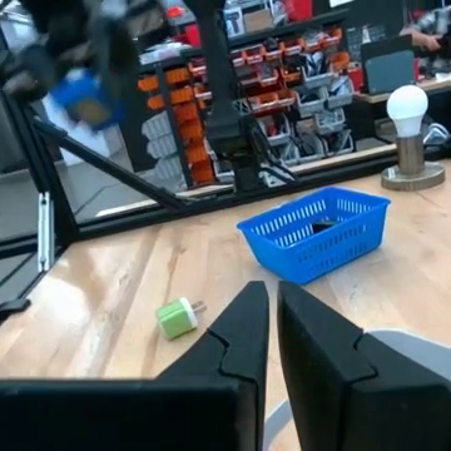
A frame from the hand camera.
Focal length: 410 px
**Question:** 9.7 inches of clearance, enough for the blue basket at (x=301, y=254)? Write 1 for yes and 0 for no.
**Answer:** 1

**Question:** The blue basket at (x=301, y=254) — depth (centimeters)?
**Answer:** 43 centimeters.

